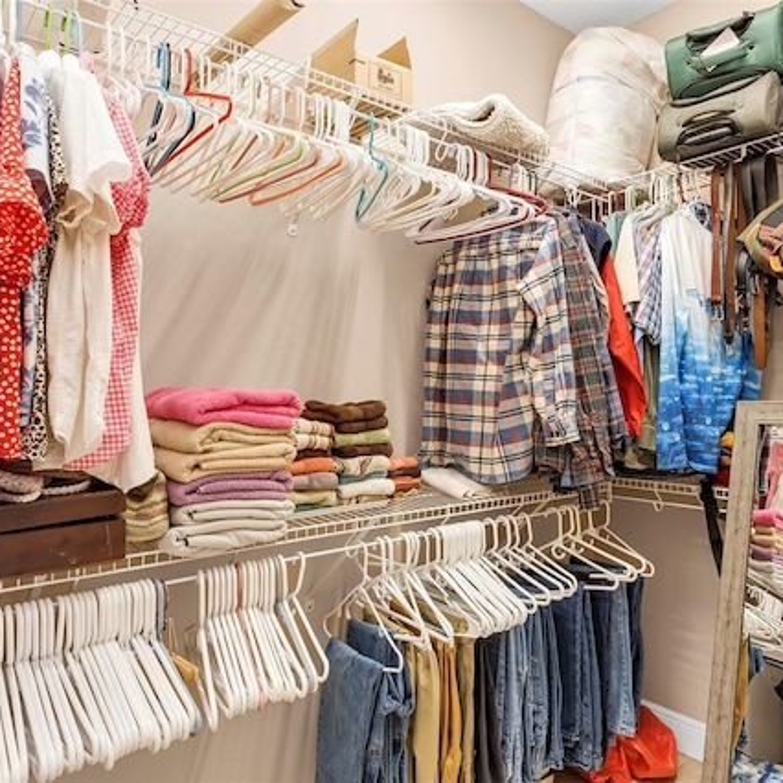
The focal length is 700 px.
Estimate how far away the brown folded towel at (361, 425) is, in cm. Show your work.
Opposite edges: (334, 431), (388, 421)
Physical size ≈ 14.4 cm
Size in pixels = √((388 - 334)² + (431 - 421)²) = 55 px
Distance = focal length × physical size / size in pixels = 700 × 14.4 / 55 = 183.3 cm
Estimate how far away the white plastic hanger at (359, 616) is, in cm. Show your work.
Opposite edges: (366, 547), (383, 671)
Physical size ≈ 32.4 cm
Size in pixels = √((383 - 366)² + (671 - 547)²) = 125 px
Distance = focal length × physical size / size in pixels = 700 × 32.4 / 125 = 181.4 cm
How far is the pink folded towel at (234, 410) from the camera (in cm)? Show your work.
Opposite edges: (145, 401), (304, 408)
Physical size ≈ 33.4 cm
Size in pixels = √((304 - 145)² + (408 - 401)²) = 159 px
Distance = focal length × physical size / size in pixels = 700 × 33.4 / 159 = 147.0 cm
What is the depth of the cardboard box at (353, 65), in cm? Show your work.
Opposite edges: (310, 56), (412, 93)
Physical size ≈ 28.9 cm
Size in pixels = √((412 - 310)² + (93 - 56)²) = 109 px
Distance = focal length × physical size / size in pixels = 700 × 28.9 / 109 = 185.6 cm
